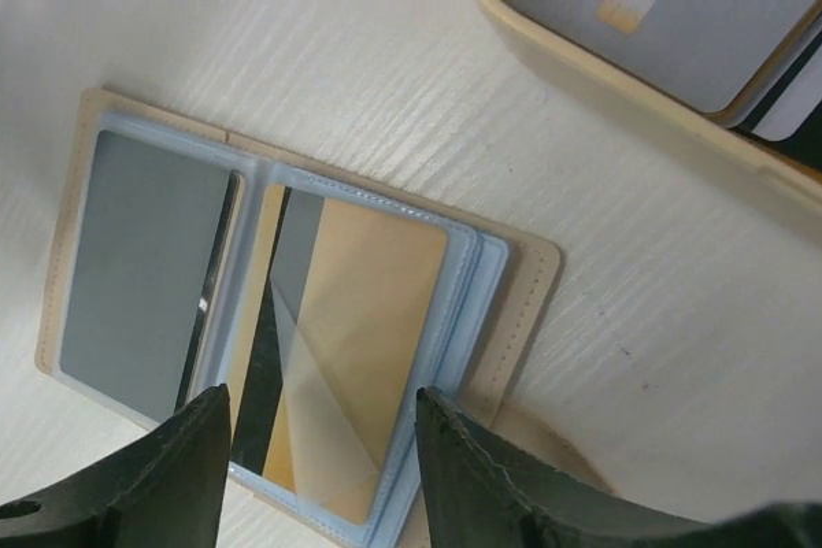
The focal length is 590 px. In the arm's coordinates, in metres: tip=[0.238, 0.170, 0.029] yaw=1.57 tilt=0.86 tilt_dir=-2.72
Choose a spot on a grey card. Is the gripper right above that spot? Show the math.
Grey card: pixel (158, 192)
Where the gripper would land: (343, 386)
Offset right in the picture ~ -0.068 m
Offset up in the picture ~ 0.056 m
Picture right, in the arm's axes = (cos(yaw), sin(yaw)) = (cos(1.57), sin(1.57)) = (0.001, 1.000)
Picture up, in the arm's axes = (-sin(yaw), cos(yaw)) = (-1.000, 0.001)
Move = offset right * picture right + offset up * picture up = -0.068 * (0.001, 1.000) + 0.056 * (-1.000, 0.001) = (-0.056, -0.068) m
New position = tip + move = (0.238, 0.170) + (-0.056, -0.068) = (0.182, 0.102) m
Distance to move = sqrt((-0.056)**2 + (-0.068)**2) = 0.088 m
Lined up (within 0.02 m)? 0.088 >= 0.02, so no
